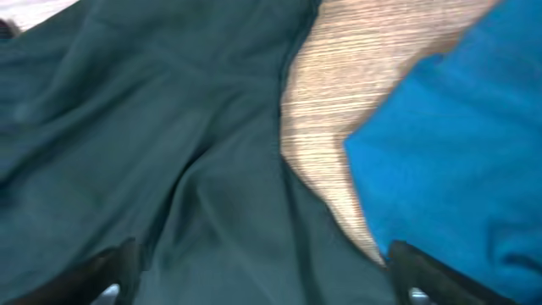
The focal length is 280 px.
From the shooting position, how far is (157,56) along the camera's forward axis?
0.743ft

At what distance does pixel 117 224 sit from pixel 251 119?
15.2 cm

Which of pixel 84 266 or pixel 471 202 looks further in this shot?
pixel 471 202

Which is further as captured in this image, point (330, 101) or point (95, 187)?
point (95, 187)

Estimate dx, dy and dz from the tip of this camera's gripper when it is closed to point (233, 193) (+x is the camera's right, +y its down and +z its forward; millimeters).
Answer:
(-29, 0, 133)

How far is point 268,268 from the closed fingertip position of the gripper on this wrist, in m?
0.15

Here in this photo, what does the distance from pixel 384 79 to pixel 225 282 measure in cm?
20.9

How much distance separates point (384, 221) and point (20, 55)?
0.34 metres

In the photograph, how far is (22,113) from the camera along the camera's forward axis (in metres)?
0.25

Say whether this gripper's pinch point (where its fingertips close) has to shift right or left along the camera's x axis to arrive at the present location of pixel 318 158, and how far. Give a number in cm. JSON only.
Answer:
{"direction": "right", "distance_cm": 3.9}

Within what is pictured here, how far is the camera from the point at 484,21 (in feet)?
0.61

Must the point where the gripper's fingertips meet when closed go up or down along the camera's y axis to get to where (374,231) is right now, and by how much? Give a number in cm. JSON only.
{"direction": "down", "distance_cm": 2.7}

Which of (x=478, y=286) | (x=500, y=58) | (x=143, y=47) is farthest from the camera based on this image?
(x=143, y=47)

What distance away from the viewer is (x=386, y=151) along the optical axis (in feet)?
0.67

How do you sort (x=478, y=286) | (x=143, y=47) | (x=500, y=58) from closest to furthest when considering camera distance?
(x=478, y=286) → (x=500, y=58) → (x=143, y=47)

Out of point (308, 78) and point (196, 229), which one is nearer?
point (308, 78)

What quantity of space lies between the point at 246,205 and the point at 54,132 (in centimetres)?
18.4

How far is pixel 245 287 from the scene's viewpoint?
232 mm

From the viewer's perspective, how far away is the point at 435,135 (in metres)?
0.20

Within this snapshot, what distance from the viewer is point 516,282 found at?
202 mm

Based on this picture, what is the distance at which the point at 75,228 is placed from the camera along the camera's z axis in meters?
0.25

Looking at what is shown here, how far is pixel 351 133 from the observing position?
0.693ft

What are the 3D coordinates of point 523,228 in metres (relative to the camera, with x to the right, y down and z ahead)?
(0.186, 0.056, 0.199)

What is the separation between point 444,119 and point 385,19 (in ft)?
0.28

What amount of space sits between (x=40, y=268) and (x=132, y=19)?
243 millimetres

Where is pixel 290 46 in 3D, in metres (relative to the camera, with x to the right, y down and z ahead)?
(0.017, -0.081, 0.211)

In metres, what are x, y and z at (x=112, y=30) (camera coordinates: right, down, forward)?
(-0.130, -0.101, 0.227)
